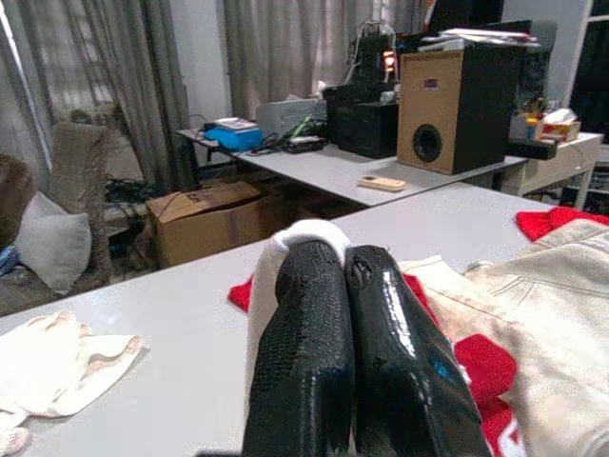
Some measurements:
What's the camera depth reading for the spot at (424, 126)? Give it in millimetres.
1116
Which is at less depth: the spot at (594, 405) or the spot at (75, 367)?
spot at (594, 405)
Of the spot at (263, 282) and the spot at (157, 211), is the latter farther from the camera? Answer yes or no.
yes
distance from camera to the spot at (461, 273)? Give it in millimetres.
594
I'd like to know the distance between the spot at (26, 415) and the spot at (263, 282). Give it in millimetres.
425
the depth at the spot at (26, 415)? Give it in millimetres.
383
